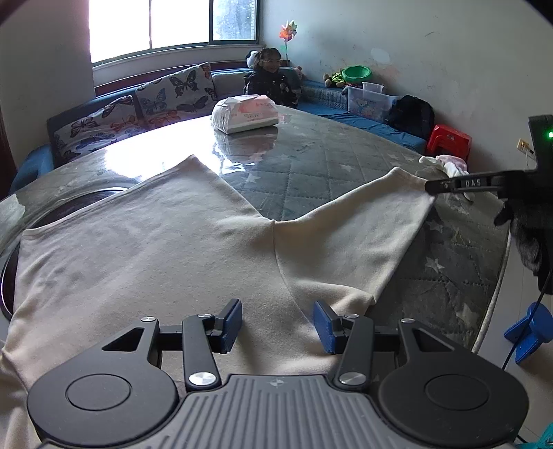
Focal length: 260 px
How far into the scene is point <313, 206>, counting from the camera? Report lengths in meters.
Somewhere near 0.282 m.
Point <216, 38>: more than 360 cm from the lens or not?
no
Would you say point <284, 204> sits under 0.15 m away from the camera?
no
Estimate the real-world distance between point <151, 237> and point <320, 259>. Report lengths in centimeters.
Looks like 16.3 cm.
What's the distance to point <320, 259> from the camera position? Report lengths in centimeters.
It's 21.0 cm away.
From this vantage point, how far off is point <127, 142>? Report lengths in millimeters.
It's roughly 477 mm from the lens.
